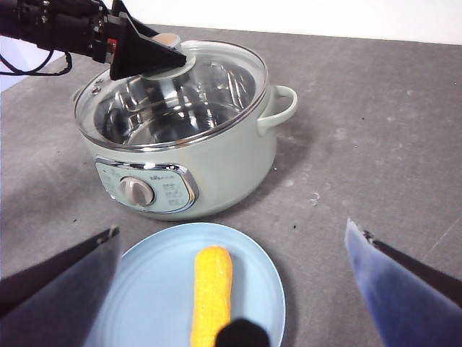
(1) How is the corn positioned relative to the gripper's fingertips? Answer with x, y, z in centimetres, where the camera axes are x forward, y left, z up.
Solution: [20.3, 2.3, -7.0]
